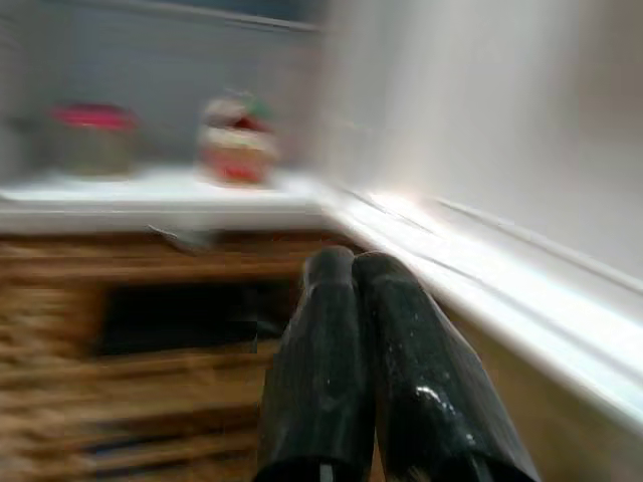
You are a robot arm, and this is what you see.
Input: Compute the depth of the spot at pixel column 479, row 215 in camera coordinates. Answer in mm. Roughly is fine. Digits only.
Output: 295
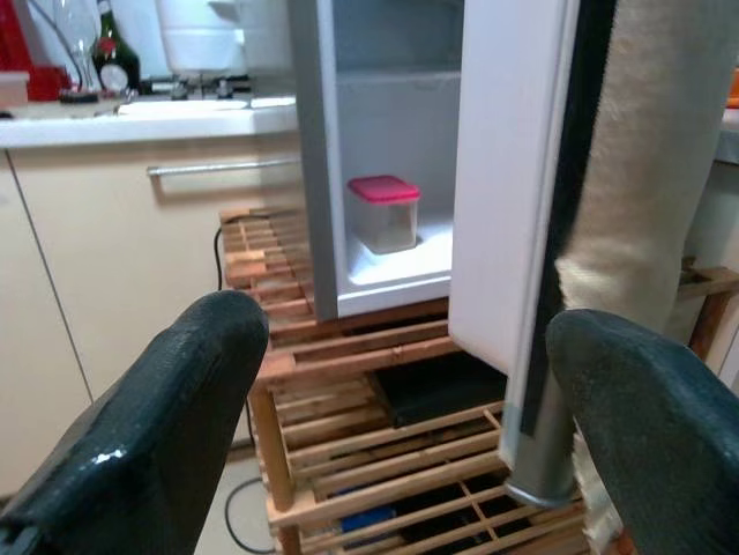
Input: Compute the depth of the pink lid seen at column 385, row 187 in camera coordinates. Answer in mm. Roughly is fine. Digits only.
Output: 518
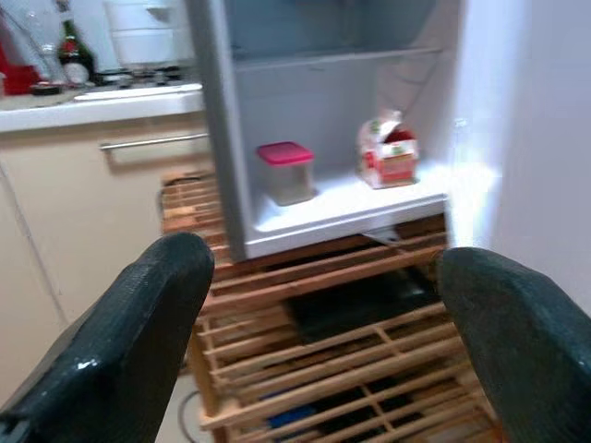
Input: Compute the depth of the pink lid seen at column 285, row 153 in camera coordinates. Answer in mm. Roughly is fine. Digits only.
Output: 499
